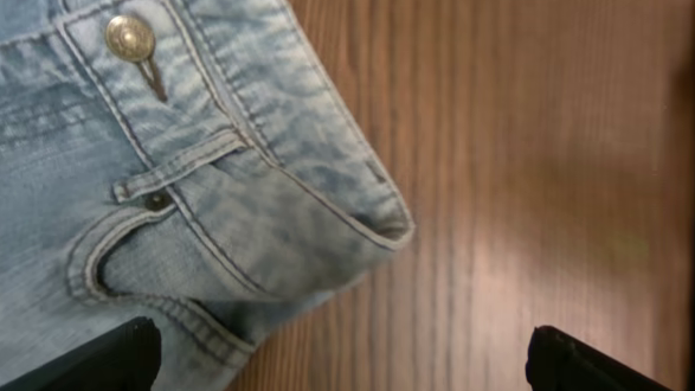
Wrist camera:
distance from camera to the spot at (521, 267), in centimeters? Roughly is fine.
19
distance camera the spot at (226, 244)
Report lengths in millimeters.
158
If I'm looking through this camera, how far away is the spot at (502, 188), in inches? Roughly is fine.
8
